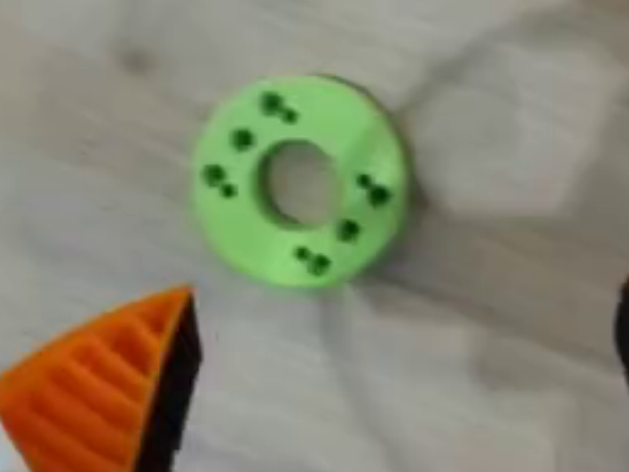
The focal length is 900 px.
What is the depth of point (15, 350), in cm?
41.9
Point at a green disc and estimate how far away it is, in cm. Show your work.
Location: (286, 109)
Edge pixels: (195, 181), (406, 181)
Size in the image = 406 - 195 = 211 px
Physical size ≈ 8.8 cm
Depth = focal length × physical size / size in the image = 900 × 8.8 / 211 = 37.5 cm
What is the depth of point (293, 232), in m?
0.371
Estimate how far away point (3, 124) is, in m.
0.397
